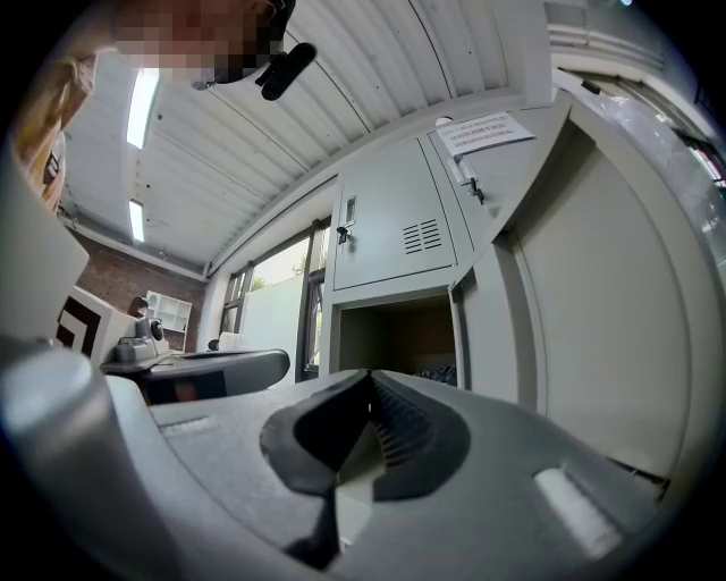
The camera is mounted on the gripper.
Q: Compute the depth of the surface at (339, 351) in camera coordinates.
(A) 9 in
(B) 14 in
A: (B) 14 in
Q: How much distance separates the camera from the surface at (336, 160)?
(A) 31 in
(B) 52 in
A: (B) 52 in
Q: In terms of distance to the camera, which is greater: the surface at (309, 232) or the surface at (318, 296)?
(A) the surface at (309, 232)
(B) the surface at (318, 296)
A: (A) the surface at (309, 232)
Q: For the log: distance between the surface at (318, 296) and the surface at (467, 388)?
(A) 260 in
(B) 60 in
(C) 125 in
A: (B) 60 in
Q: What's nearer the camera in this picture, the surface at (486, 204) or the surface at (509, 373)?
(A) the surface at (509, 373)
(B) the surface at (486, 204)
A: (A) the surface at (509, 373)
